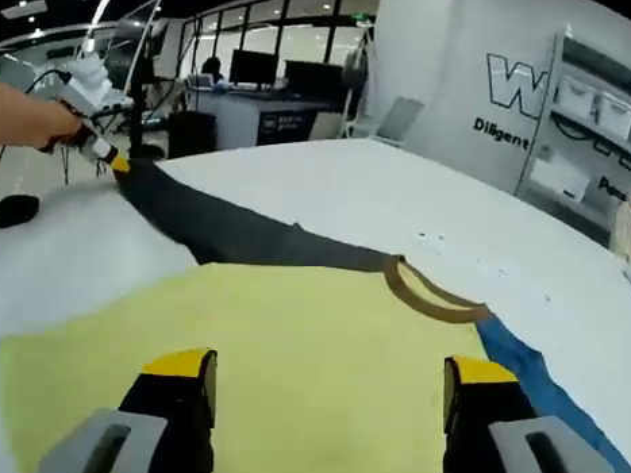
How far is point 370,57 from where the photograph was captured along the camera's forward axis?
82.74 inches

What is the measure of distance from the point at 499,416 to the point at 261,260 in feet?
0.875

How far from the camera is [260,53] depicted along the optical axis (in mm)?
2393

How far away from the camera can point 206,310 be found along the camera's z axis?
8.95 inches

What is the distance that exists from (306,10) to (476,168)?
3.215 metres

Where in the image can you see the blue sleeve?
(574, 410)

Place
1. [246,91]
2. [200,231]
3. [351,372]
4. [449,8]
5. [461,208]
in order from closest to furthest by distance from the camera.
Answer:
1. [351,372]
2. [200,231]
3. [461,208]
4. [449,8]
5. [246,91]

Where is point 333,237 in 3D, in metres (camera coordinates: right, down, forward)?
(0.023, 0.001, 0.375)

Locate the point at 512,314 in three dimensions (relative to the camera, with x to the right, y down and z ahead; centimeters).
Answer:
(23.8, 9.7, 27.9)

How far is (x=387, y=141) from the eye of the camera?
6.727 ft

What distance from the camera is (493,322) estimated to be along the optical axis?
0.836 ft

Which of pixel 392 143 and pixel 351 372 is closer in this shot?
pixel 351 372

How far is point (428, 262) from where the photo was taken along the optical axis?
0.355m

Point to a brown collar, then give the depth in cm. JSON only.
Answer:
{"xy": [419, 287], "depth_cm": 29.6}

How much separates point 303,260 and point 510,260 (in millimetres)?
344

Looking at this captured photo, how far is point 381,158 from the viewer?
80.4 cm

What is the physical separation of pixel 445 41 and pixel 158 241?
2508mm

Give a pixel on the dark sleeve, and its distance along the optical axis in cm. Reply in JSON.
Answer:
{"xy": [223, 231], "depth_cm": 33.7}

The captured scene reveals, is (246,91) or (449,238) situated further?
(246,91)

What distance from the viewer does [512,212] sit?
2.023ft
